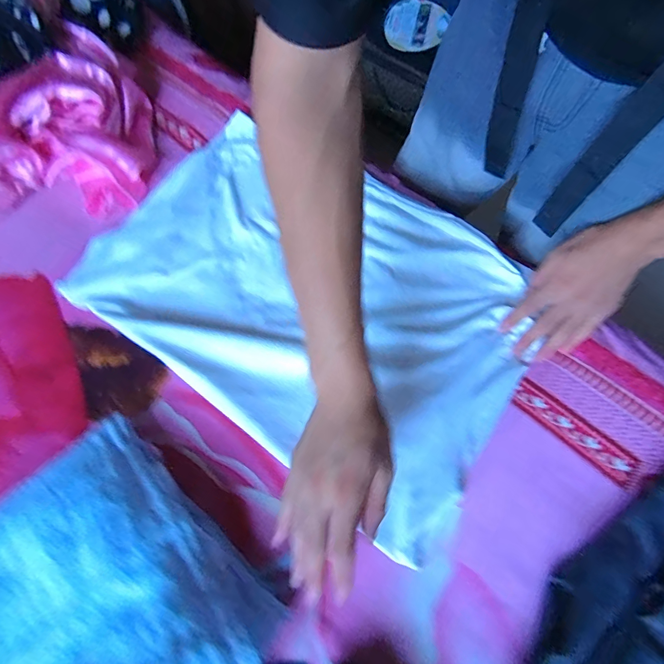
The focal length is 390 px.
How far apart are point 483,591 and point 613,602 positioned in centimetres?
10.5

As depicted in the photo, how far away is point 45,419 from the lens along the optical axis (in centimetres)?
45.0

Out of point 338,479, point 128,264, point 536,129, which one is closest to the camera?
point 338,479

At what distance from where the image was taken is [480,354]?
1.461 feet

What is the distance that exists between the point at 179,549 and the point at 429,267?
1.331 ft

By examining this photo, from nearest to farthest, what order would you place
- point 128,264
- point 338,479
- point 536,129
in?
point 338,479, point 536,129, point 128,264

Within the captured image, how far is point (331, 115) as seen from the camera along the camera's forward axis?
0.239 m

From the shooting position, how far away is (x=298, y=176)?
24.8 centimetres

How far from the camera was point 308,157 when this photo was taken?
24.4 cm

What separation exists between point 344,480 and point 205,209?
0.422 m

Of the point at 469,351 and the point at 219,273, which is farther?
the point at 219,273

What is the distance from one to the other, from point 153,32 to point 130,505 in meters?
0.792

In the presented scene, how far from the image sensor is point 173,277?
504mm

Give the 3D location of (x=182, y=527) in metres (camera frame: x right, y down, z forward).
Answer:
(-0.137, 0.179, 0.353)

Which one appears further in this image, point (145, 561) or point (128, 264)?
point (128, 264)

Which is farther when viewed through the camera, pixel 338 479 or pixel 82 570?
pixel 82 570

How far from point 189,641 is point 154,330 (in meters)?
0.315

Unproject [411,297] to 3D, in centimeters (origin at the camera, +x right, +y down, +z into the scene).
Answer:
(9.9, -4.3, 48.0)

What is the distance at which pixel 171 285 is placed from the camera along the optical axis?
0.500 metres

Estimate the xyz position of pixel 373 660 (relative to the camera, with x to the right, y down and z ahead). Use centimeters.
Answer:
(3.7, 29.4, 34.5)

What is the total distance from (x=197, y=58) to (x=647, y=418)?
2.820ft

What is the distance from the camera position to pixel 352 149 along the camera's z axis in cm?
25.8

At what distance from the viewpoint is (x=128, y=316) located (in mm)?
479
